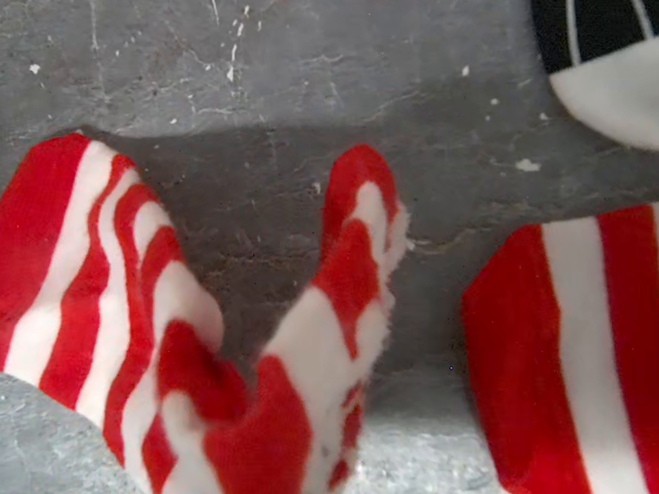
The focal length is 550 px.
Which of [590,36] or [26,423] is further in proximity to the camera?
[26,423]

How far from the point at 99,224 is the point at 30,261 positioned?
2.8cm

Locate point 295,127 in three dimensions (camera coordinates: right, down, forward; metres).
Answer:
(-0.012, -0.035, 0.170)

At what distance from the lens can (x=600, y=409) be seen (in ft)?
0.537

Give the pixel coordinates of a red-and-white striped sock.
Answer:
(193, 333)

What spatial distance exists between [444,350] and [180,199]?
0.304 feet

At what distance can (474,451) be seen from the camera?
0.172m

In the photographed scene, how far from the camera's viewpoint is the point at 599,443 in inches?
6.45

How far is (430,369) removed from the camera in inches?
6.75

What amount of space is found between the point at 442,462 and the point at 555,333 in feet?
0.161

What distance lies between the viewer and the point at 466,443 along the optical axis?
0.564 ft

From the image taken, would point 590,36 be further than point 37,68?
No

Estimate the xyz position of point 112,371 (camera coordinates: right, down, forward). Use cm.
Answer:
(-6.9, 3.6, 16.8)

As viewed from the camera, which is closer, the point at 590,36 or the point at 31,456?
the point at 590,36

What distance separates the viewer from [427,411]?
17.2 centimetres

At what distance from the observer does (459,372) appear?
17.1cm

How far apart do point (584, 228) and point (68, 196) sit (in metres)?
0.156

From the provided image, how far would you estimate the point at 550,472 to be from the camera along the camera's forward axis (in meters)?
0.162
